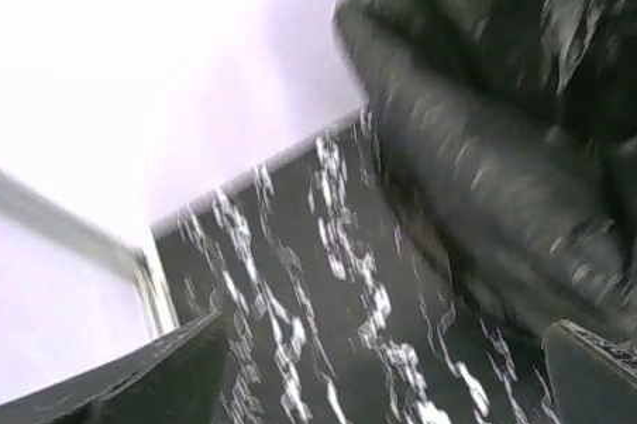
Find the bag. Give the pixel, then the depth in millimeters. (x=575, y=121), 492mm
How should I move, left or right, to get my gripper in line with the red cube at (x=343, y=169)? I don't see a red cube.
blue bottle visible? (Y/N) N
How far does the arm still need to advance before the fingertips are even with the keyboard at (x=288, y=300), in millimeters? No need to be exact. I can't see the keyboard here.
